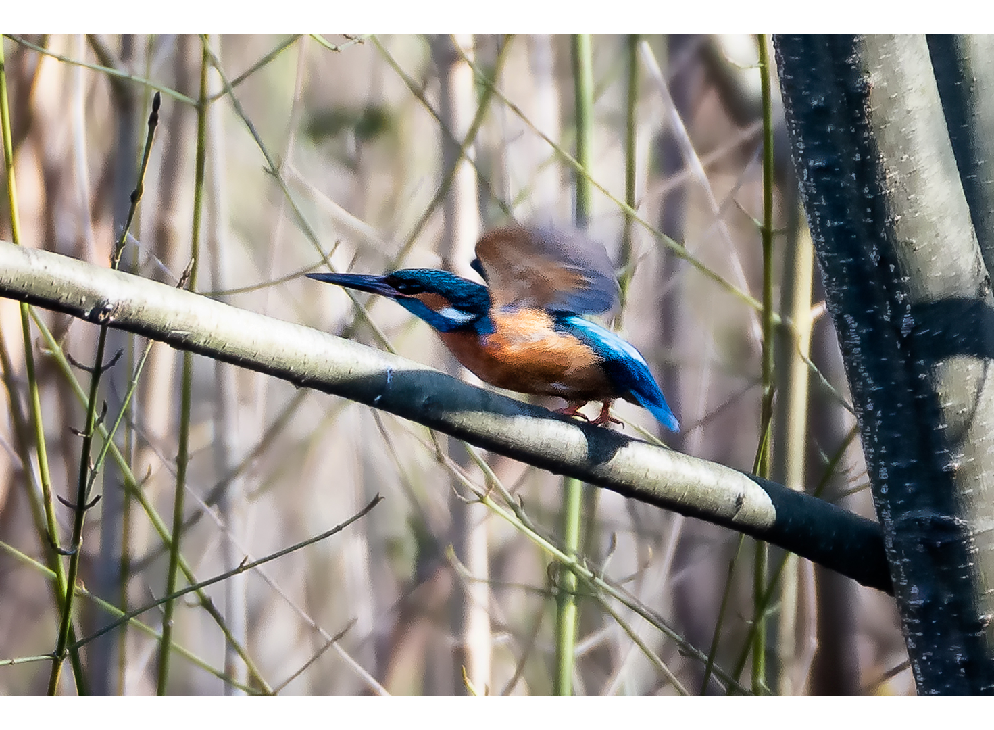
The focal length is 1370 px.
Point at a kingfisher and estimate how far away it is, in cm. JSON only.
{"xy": [531, 318], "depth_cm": 56.6}
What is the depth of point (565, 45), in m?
0.630
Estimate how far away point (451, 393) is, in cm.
47.5
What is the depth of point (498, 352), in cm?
56.3
